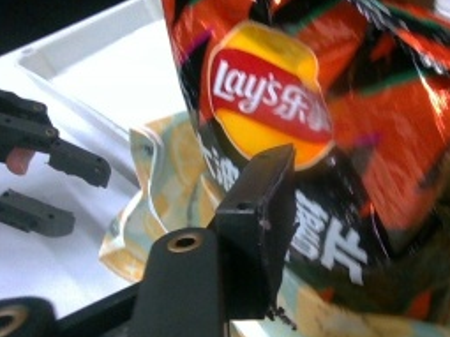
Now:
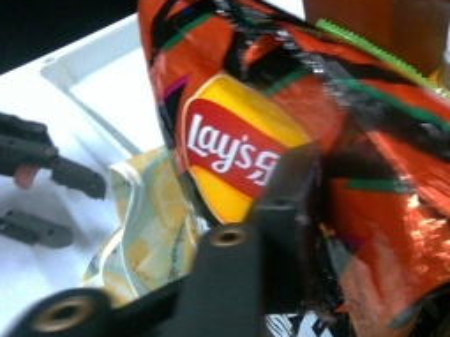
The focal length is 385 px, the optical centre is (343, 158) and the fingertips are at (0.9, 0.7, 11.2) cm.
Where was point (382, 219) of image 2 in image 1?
[400, 106]
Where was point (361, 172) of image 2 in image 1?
[377, 77]
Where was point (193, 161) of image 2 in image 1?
[219, 106]
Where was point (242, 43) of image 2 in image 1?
out of view
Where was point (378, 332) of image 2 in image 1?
[403, 206]
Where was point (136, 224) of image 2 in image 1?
[159, 180]
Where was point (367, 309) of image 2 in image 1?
[390, 194]
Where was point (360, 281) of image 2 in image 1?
[381, 171]
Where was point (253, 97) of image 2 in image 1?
[277, 39]
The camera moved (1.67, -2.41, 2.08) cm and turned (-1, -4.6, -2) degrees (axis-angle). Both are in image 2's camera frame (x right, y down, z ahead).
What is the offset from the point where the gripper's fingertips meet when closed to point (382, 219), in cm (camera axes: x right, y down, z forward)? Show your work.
Same point in image 1: (400, 106)
Lens distortion: small
With the camera's turn undone = (400, 106) rotated by (1, 4.6, 2) degrees = (434, 101)
Disparity in y = 101 − 219 = -118 px
Pixels from centre = 101 − 158 = -57 px
Depth = (focal length × move down − pixels from centre × move ahead) ÷ disparity = (385 × (-2.41) − (-57) × 2.08) ÷ (-118) = (-927.85 − (-118.56)) ÷ (-118) = -809.29 ÷ (-118) = 6.9 cm
Right of the camera = (x − centre x) × depth ÷ focal length = (382 − 343) × 6.9 ÷ 385 = 0.7 cm
Down from the camera = (y − centre y) × depth ÷ focal length = (219 − 158) × 6.9 ÷ 385 = 1.1 cm
Offset = (right, down, depth) − fingertips = (0.7, 1.1, 6.9) − (0.9, 0.7, 11.2) = (-0.2, 0.4, -4.3) cm
Would closing now pinch that exact spot? maybe
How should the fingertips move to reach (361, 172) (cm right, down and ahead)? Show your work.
Same point in image 1: (377, 77)
Lens distortion: small
With the camera's turn undone = (377, 77) rotated by (1, 4.6, 2) degrees = (412, 71)
Disparity in y = 71 − 172 = -101 px
Pixels from centre = 71 − 158 = -87 px
Depth = (focal length × move down − pixels from centre × move ahead) ÷ disparity = (385 × (-2.41) − (-87) × 2.08) ÷ (-101) = (-927.85 − (-180.96)) ÷ (-101) = -746.89 ÷ (-101) = 7.4 cm
Right of the camera = (x − centre x) × depth ÷ focal length = (361 − 343) × 7.4 ÷ 385 = 0.3 cm
Down from the camera = (y − centre y) × depth ÷ focal length = (172 − 158) × 7.4 ÷ 385 = 0.3 cm
Offset = (right, down, depth) − fingertips = (0.3, 0.3, 7.4) − (0.9, 0.7, 11.2) = (-0.6, -0.4, -3.8) cm
Would closing now pinch that exact spot? maybe
